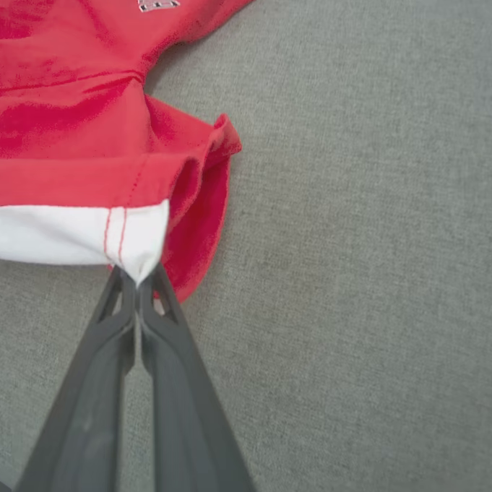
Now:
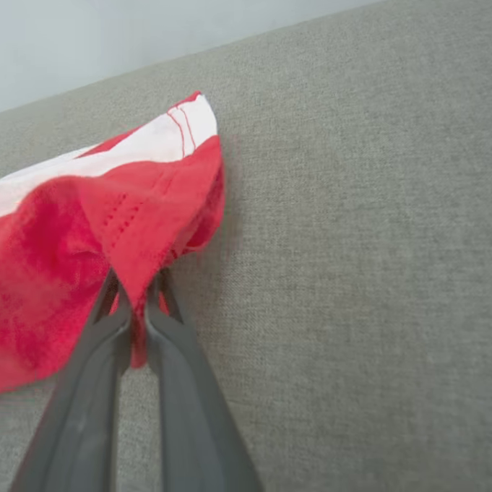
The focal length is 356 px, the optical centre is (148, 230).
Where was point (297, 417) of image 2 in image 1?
[330, 125]
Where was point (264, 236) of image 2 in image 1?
[325, 38]
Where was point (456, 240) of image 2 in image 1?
[446, 54]
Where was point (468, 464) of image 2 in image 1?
[422, 149]
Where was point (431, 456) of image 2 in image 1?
[403, 145]
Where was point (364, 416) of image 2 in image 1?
[370, 126]
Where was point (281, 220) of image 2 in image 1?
[338, 30]
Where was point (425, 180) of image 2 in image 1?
[438, 22]
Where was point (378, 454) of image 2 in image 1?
[374, 142]
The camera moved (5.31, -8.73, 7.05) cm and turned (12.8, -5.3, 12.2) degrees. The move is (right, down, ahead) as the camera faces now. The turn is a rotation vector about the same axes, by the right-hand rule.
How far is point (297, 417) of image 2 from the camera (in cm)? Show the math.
Same point in image 1: (330, 125)
Lens distortion: small
Without the rotation = (330, 125) rotated by (-12.8, 5.3, -12.2) degrees = (344, 165)
Disparity in y = 165 - 417 = -252 px
Pixels from centre = 165 - 230 = -65 px
Depth = (focal length · move down - pixels from centre · move ahead) / disparity = (356 · (-8.73) - (-65) · 7.05) / (-252) = (-3107.88 - (-458.25)) / (-252) = -2649.63 / (-252) = 10.5 cm
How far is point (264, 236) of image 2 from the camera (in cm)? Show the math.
Same point in image 1: (325, 38)
Lens distortion: small
Without the rotation = (325, 38) rotated by (-12.8, 5.3, -12.2) degrees = (313, 91)
Disparity in y = 91 - 236 = -145 px
Pixels from centre = 91 - 230 = -139 px
Depth = (focal length · move down - pixels from centre · move ahead) / disparity = (356 · (-8.73) - (-139) · 7.05) / (-145) = (-3107.88 - (-979.95)) / (-145) = -2127.93 / (-145) = 14.7 cm
